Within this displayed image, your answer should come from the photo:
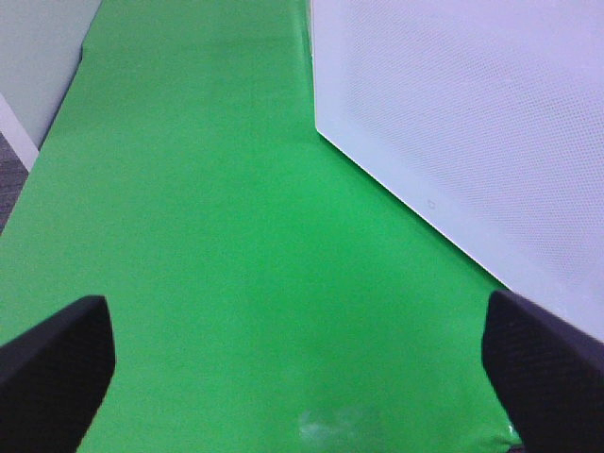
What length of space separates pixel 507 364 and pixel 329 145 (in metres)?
0.46

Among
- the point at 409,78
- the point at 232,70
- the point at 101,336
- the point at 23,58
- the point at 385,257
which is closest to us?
the point at 101,336

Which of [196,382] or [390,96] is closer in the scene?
[196,382]

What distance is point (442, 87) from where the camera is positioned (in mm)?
360

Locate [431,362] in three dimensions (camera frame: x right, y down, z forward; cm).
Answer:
(10.3, 12.3, 36.7)

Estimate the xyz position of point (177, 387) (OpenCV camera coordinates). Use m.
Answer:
(-0.096, 0.142, 0.367)

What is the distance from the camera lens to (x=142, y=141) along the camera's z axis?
0.59 m

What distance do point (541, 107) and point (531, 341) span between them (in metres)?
0.24

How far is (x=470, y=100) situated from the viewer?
0.34m

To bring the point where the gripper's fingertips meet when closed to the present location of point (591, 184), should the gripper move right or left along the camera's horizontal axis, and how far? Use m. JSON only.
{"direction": "right", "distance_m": 0.179}

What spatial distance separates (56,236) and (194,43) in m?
0.40

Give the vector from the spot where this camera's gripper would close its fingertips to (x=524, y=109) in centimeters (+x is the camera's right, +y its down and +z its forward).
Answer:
(14.6, -9.5, 18.6)

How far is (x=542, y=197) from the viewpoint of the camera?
1.071ft

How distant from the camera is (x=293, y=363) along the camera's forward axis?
374mm

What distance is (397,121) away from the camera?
1.401ft

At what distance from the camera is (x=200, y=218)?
0.49 metres

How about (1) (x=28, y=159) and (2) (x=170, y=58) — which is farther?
(2) (x=170, y=58)

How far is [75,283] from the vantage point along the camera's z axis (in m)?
0.44

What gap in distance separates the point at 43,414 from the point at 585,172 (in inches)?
12.04

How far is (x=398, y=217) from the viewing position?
0.47 metres

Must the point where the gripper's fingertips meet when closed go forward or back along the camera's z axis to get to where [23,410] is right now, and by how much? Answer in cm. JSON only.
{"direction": "back", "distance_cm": 3.7}

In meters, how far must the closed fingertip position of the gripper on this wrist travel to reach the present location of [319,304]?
0.29

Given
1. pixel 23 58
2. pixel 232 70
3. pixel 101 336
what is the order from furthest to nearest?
1. pixel 232 70
2. pixel 23 58
3. pixel 101 336

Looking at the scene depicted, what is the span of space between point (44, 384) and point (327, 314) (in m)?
0.33

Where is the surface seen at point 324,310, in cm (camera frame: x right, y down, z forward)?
(2.1, 9.1, 40.5)

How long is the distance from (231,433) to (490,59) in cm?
31.7

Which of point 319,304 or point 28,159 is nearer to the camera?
point 319,304
